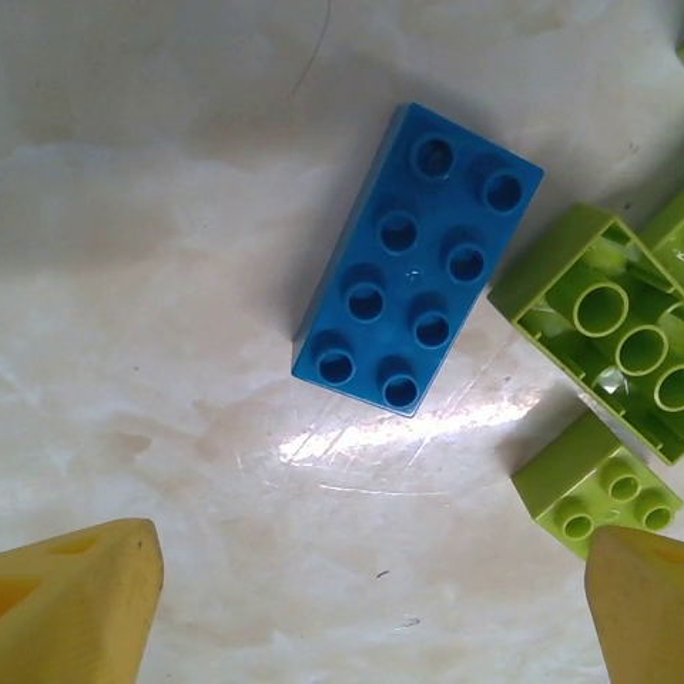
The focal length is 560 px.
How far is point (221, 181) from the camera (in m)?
0.13
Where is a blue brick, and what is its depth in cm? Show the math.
Position in the image: (442, 203)
Endpoints: (344, 394), (474, 134)
Size in the image = √((474 − 344)² + (394 − 134)²) = 291 px
Actual size ≈ 6.2 cm
Distance from the camera = focal length × actual size / size in the image = 560 × 6.2 / 291 = 11.9 cm
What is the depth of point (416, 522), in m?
0.17
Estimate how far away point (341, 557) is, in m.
0.17
